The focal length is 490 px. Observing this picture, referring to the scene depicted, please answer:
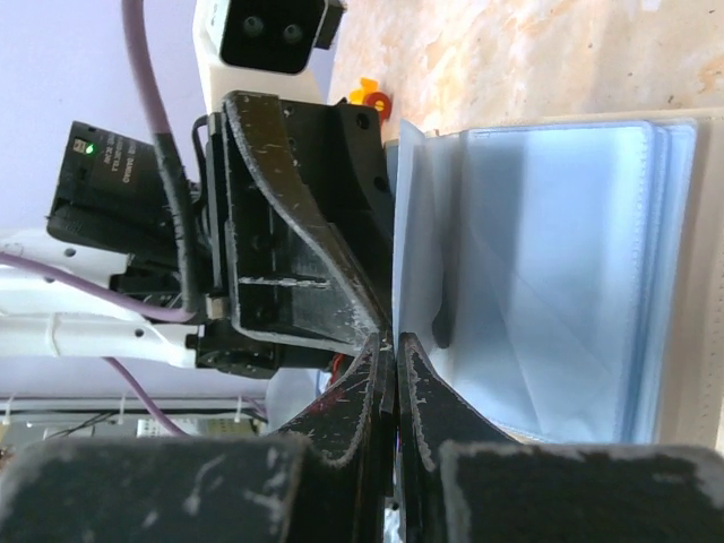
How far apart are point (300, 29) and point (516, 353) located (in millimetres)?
170

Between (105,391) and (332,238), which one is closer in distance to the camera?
(332,238)

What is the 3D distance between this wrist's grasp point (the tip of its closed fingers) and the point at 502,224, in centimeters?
5.5

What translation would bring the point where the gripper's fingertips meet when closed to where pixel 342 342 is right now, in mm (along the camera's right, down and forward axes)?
(-17, 4, 28)

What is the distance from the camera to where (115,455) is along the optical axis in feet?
0.113

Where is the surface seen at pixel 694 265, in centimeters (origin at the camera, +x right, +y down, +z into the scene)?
(9.9, -0.2, 13.6)

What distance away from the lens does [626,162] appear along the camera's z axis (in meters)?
0.136

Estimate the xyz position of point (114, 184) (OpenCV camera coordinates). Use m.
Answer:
(-0.122, -0.043, 0.254)

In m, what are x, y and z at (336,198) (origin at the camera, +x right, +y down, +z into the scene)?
(-0.011, -0.032, 0.219)

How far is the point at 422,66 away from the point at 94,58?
464 mm

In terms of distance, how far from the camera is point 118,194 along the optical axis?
10.05 inches

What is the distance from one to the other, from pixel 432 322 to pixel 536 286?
37 millimetres

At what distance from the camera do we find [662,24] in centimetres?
20.1

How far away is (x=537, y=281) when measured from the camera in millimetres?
158

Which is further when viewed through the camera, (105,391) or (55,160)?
(105,391)

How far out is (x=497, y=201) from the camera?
6.41 inches

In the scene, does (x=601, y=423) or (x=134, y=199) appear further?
(x=134, y=199)

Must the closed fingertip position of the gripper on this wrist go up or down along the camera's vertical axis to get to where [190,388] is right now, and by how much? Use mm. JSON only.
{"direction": "down", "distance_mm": 169}

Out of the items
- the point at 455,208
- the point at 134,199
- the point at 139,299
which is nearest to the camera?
the point at 455,208

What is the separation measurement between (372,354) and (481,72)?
0.280 m

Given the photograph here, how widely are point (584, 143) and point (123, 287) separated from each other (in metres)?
0.292

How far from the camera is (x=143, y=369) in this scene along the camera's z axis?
78.9cm

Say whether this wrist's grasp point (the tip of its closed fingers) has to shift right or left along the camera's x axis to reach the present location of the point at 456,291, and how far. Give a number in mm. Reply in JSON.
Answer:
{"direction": "right", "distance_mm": 23}

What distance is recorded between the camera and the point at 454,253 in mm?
172

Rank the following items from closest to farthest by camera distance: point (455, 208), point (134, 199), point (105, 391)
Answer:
point (455, 208), point (134, 199), point (105, 391)

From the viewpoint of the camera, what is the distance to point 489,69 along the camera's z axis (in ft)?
1.068

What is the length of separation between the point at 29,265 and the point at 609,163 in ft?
1.137
